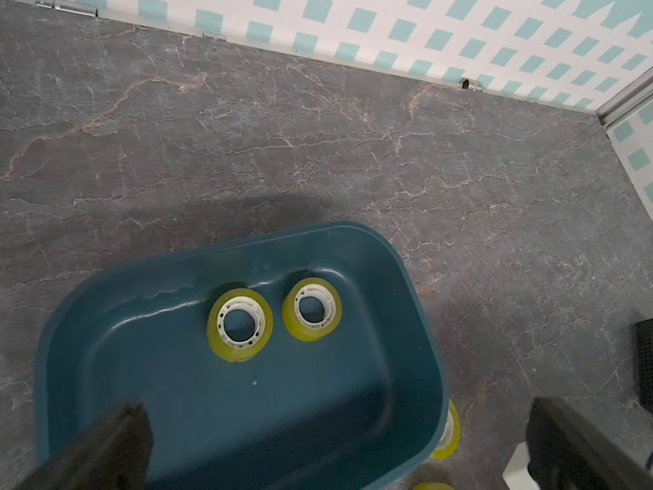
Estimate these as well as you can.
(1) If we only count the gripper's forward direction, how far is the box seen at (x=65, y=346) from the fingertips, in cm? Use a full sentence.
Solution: Moving straight along its axis, the tool tip reaches the level of the box seen at (x=65, y=346) after 11.0 cm.
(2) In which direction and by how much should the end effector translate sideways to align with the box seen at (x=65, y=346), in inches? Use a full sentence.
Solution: The lateral move that lines the hand up with the box seen at (x=65, y=346) is 6.2 in left.
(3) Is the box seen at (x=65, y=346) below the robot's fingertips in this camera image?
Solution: No.
